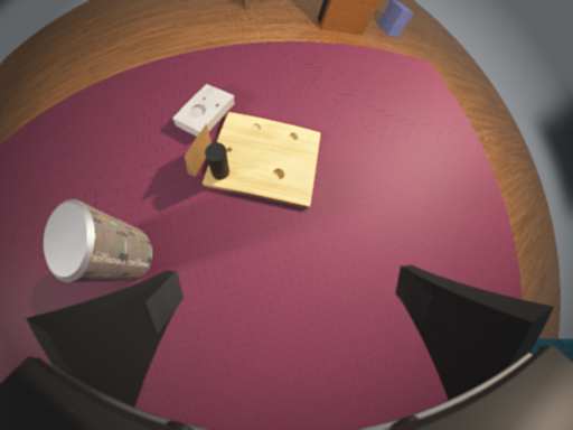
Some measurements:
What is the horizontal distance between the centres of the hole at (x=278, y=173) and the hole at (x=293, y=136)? 0.062 m.
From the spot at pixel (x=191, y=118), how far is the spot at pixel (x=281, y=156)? 0.134 m.
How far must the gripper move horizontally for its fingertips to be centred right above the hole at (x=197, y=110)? 0.236 m.
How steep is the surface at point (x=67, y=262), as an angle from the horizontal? 0 deg.
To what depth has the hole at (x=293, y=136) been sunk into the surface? 0.005 m.
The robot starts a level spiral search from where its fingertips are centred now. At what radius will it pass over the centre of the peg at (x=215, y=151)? 0.137 m.
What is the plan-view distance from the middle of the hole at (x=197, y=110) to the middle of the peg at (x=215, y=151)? 0.099 m.
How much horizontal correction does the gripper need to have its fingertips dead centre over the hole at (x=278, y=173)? 0.125 m.
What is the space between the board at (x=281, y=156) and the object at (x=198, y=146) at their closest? 0.007 m.
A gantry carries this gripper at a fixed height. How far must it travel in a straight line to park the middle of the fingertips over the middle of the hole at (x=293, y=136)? 0.186 m.
